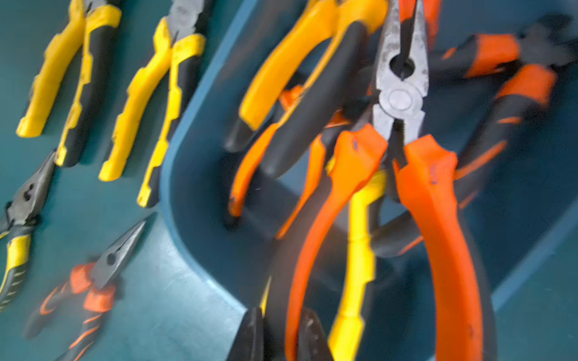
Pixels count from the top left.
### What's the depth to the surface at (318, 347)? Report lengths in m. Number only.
0.069

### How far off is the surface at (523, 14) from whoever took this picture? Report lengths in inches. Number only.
6.7

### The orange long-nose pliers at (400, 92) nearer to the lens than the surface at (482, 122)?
Yep

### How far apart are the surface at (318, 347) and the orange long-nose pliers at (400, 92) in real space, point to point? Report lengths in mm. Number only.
86

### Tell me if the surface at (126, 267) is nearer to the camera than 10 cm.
Nope

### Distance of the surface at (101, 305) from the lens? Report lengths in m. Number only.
0.236

